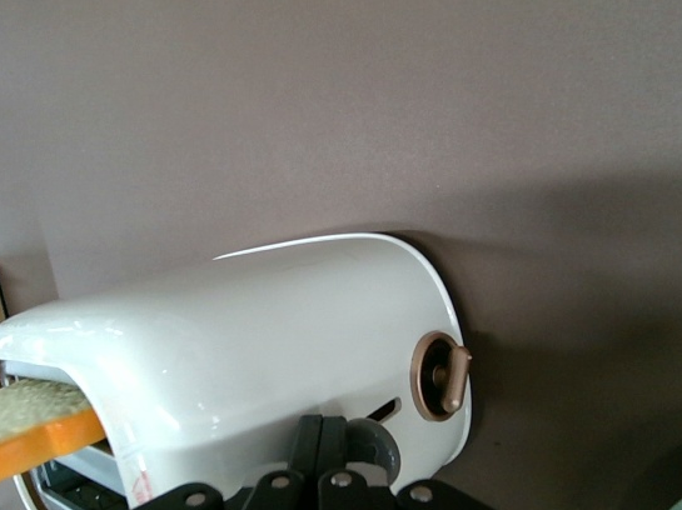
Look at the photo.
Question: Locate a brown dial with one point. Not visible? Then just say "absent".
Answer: (441, 375)

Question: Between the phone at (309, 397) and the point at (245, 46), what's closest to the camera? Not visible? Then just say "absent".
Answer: absent

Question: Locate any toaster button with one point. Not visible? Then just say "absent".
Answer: (376, 451)

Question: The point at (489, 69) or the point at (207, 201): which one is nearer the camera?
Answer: Of the point at (489, 69) and the point at (207, 201), nearest the camera position is the point at (489, 69).

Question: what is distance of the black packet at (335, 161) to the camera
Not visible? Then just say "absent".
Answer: absent

